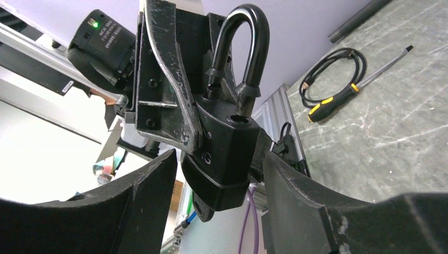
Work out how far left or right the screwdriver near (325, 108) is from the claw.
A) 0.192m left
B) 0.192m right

B)

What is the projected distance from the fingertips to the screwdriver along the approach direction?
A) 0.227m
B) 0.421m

A)

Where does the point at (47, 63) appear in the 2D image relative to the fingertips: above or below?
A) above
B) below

A)

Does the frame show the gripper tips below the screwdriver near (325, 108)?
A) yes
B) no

A)

